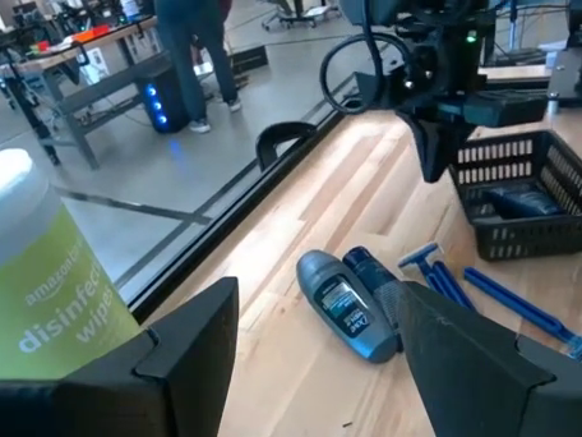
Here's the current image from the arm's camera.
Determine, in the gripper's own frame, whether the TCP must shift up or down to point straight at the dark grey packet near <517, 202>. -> Down.
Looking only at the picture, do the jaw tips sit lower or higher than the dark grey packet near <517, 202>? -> Lower.
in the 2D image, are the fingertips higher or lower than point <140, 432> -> Higher.
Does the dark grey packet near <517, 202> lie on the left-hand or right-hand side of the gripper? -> Right.
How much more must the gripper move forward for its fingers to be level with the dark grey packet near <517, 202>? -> 27.9 centimetres.
